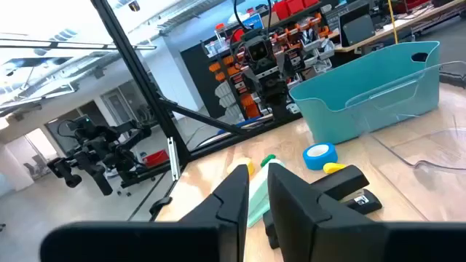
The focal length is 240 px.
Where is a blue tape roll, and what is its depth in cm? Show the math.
Location: (319, 153)
Opposite edges: (306, 163), (334, 148)
Apparent size = sqrt((334 - 306)^2 + (163 - 148)^2) = 32 px
Real size: about 5.9 cm
Distance from the camera = focal length * real size / apparent size = 240 * 5.9 / 32 = 44.2 cm
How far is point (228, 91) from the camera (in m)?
2.854
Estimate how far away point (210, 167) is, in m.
0.696
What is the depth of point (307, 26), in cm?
213.5
